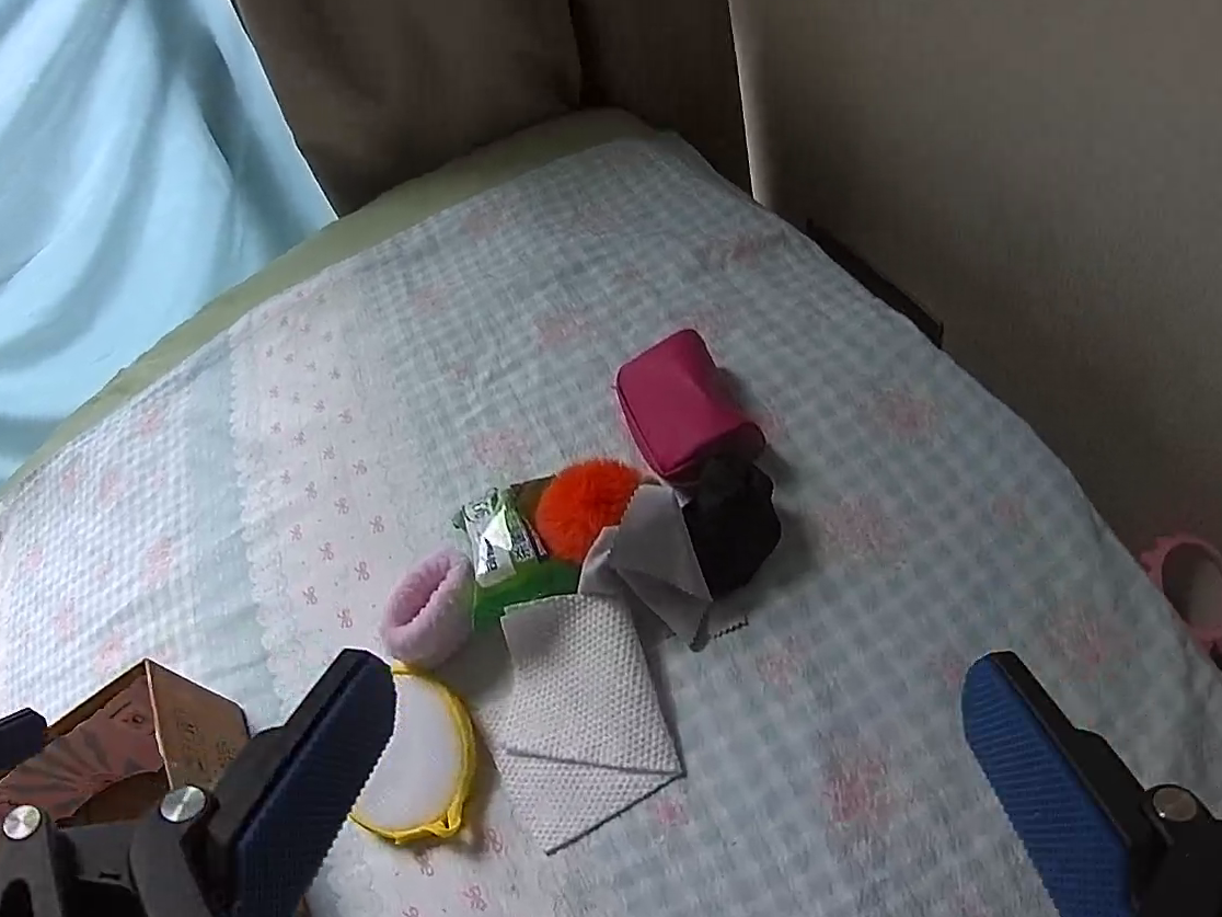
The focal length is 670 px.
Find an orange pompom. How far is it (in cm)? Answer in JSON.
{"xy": [585, 496], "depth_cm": 38.5}
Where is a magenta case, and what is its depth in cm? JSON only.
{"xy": [676, 403], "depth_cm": 42.4}
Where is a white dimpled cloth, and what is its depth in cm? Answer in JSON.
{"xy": [585, 744], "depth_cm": 35.5}
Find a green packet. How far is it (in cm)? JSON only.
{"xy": [511, 566], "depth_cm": 37.7}
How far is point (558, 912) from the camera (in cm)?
30.7
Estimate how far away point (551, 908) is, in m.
0.308
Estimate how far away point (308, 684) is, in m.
0.407
